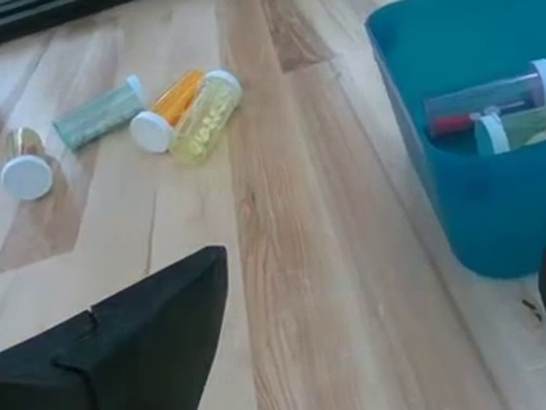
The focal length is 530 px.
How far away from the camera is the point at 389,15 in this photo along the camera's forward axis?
0.237 m

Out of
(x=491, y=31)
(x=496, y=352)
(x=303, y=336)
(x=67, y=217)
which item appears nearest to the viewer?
(x=496, y=352)

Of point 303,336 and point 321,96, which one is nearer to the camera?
point 303,336

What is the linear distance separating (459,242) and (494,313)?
0.092 feet

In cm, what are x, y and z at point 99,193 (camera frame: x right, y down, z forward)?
(-10.0, -0.7, 32.0)

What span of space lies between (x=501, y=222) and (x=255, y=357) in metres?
0.103

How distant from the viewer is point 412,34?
0.244 meters

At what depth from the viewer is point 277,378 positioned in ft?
0.635

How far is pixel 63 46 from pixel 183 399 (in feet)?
1.742

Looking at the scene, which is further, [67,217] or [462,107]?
[67,217]

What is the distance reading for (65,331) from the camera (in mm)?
72

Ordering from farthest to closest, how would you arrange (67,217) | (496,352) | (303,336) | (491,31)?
(67,217) → (491,31) → (303,336) → (496,352)

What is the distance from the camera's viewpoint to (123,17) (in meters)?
0.559

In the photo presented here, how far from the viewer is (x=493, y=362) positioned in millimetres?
170

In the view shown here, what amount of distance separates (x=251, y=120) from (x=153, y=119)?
58 millimetres

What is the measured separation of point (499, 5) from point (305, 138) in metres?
0.123

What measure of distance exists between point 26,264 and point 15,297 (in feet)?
0.070

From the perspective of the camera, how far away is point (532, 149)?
142mm

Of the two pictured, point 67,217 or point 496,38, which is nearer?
point 496,38

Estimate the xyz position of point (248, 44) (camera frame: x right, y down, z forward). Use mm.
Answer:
(-19, -128, 417)

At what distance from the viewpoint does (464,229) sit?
17.6cm

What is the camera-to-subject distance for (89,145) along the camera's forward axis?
1.207 ft

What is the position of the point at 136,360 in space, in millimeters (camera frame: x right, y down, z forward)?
(-17, 20, 72)
